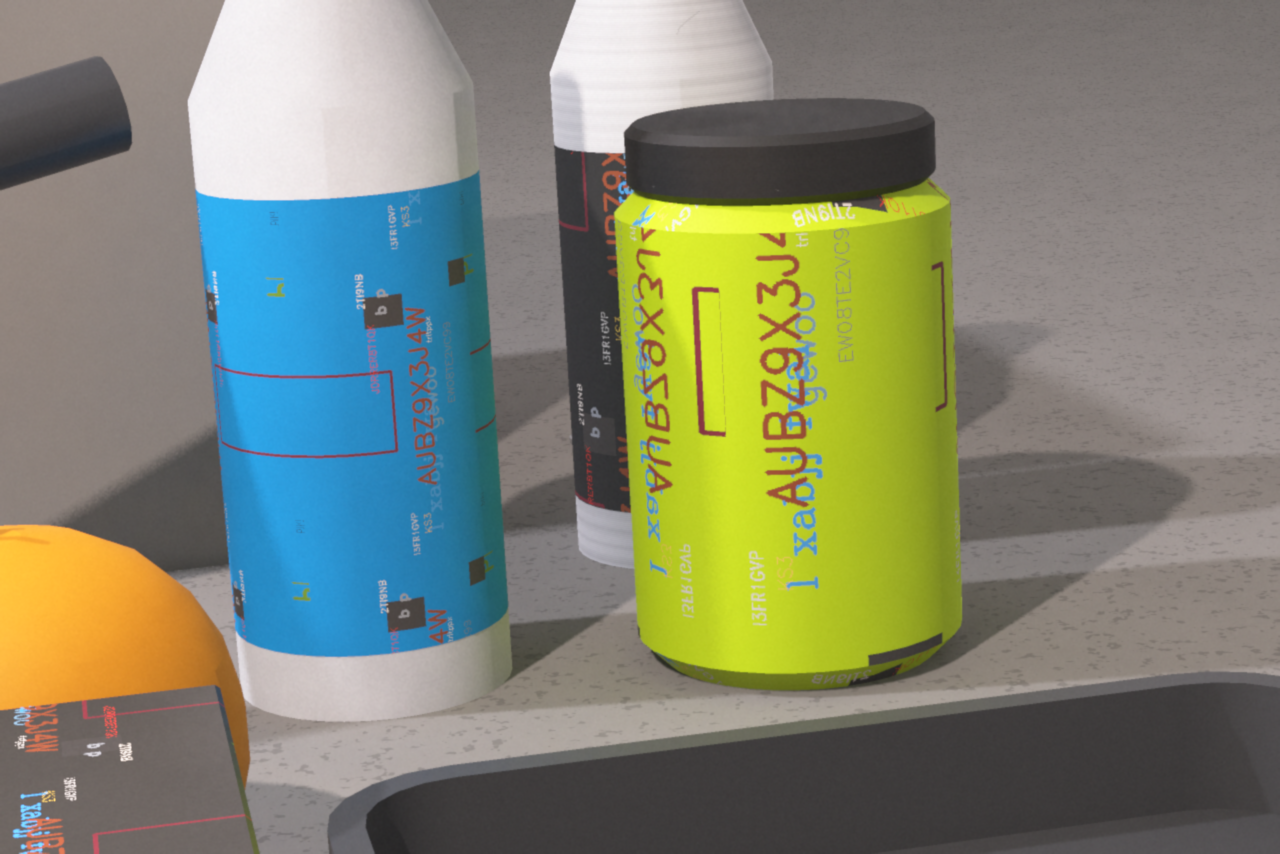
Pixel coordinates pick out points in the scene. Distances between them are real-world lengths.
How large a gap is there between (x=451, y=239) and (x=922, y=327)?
10.4 centimetres

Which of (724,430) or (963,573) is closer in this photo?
(724,430)

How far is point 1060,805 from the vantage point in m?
0.518

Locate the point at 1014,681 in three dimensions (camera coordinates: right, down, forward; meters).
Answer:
(0.083, 0.056, 0.612)

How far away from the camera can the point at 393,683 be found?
0.608 metres

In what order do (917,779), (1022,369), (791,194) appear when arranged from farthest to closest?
(1022,369) → (791,194) → (917,779)

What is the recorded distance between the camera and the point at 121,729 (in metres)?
0.376

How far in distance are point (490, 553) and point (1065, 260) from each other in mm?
547

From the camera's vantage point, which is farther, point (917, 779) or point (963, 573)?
point (963, 573)

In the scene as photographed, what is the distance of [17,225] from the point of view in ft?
2.323

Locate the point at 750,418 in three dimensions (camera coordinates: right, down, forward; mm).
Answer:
(24, -2, 595)

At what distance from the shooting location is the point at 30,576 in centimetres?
46.3

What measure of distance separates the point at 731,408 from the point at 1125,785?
12.6 cm

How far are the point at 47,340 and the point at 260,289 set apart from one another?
0.474 feet

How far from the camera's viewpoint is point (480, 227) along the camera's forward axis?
2.008ft

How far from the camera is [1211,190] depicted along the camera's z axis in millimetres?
1275

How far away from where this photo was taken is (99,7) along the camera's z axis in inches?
27.64

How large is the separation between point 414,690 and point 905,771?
141mm

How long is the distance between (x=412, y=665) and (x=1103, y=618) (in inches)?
6.53

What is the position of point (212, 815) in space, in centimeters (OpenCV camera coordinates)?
(-5.3, 4.8, 34.2)

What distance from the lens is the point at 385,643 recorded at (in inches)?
23.85

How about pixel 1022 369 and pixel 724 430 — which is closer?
pixel 724 430

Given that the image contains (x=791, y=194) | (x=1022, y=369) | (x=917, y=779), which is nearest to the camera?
(x=917, y=779)
